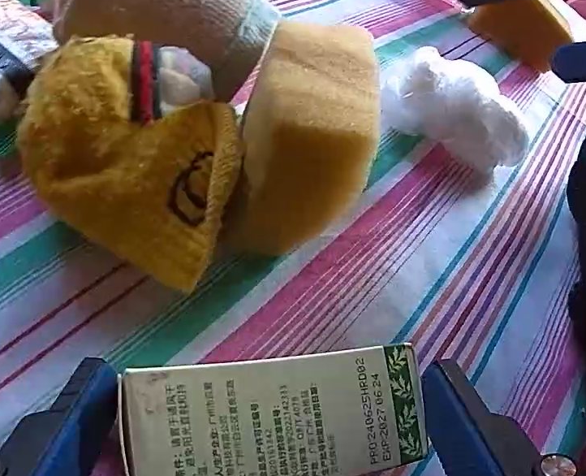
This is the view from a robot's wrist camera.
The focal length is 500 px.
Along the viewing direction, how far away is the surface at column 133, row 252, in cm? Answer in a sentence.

The distance from the camera to the surface at column 133, row 252 is 13.4 cm.

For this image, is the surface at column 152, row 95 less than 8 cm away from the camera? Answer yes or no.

No

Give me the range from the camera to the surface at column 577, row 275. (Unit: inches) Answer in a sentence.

The distance between the lens and the surface at column 577, row 275 is 8.7 in.

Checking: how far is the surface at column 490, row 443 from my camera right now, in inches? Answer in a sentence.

From where the picture was taken, the surface at column 490, row 443 is about 3.3 in away.

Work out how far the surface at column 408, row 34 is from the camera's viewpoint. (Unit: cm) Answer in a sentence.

In this image, the depth of the surface at column 408, row 34 is roughly 29.7 cm.

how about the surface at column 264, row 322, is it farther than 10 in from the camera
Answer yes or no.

No

